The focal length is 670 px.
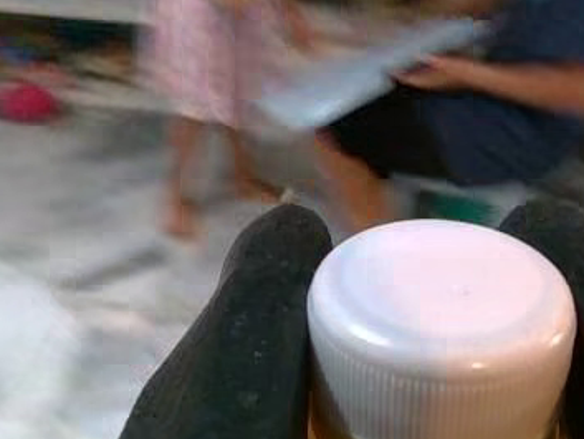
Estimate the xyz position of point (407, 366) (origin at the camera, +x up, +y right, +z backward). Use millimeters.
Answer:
(-13, 10, -60)

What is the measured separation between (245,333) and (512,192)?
1.132 meters

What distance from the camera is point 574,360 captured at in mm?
67

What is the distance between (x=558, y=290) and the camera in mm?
66

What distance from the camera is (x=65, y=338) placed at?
1.177 metres

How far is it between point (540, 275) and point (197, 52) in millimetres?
1251

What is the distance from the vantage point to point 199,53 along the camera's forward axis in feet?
4.153

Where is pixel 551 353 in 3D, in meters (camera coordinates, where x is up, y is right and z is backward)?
(-0.013, 0.024, -0.061)

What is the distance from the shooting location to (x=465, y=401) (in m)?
0.060

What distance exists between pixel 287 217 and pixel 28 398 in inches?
43.42

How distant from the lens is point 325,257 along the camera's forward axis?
7.5cm

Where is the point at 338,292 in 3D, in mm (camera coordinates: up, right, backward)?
(-7, 5, -68)

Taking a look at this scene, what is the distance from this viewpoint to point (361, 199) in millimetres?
1158

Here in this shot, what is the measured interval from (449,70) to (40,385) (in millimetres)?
801

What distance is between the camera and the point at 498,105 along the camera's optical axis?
103.8cm

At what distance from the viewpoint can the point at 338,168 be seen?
3.773 ft
